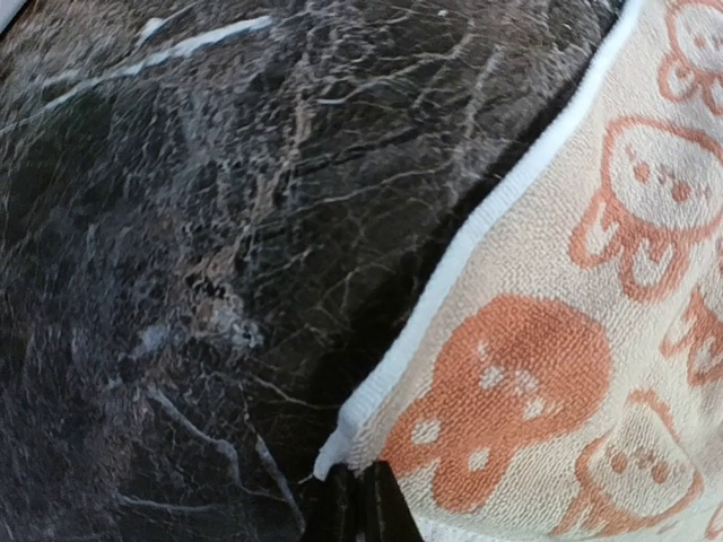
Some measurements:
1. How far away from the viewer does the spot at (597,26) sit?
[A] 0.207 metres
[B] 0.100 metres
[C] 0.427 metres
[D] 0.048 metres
[B]
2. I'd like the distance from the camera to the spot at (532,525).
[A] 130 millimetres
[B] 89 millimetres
[B]
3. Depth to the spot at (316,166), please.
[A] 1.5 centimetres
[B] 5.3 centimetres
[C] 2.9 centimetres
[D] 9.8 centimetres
[D]
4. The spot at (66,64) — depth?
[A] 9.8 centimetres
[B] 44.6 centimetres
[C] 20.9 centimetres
[A]
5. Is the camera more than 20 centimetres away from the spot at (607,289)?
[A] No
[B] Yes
[A]
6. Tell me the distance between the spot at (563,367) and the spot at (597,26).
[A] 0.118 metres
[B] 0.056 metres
[A]
